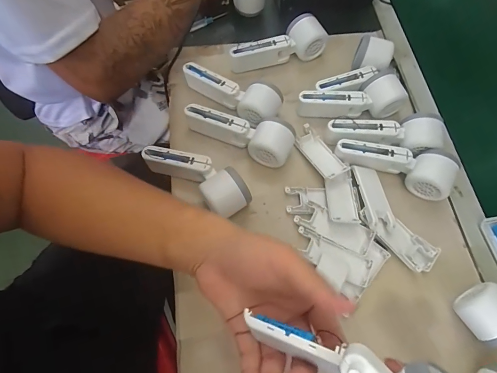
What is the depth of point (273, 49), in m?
0.501
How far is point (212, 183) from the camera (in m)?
0.410
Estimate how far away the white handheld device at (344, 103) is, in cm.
47.3
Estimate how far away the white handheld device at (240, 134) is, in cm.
46.4
